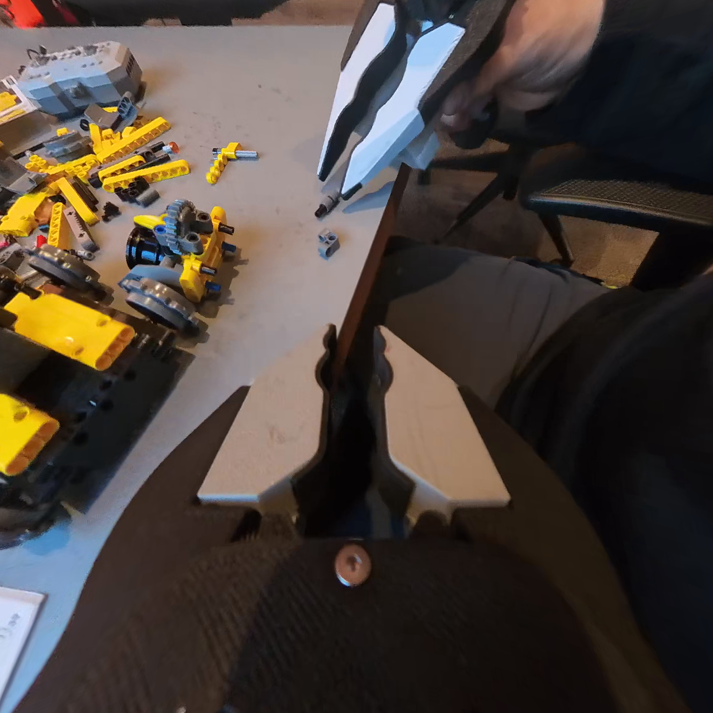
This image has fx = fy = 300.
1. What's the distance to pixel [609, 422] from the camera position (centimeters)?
Maybe 14 cm.
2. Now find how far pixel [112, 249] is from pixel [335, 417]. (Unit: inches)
About 8 in apart.
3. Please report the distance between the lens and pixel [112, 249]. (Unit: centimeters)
The depth is 22 cm.
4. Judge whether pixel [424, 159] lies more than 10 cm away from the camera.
yes
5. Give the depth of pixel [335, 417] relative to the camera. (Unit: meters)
I'd say 0.19 m.
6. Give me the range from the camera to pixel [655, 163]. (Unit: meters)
It's 0.23 m away.
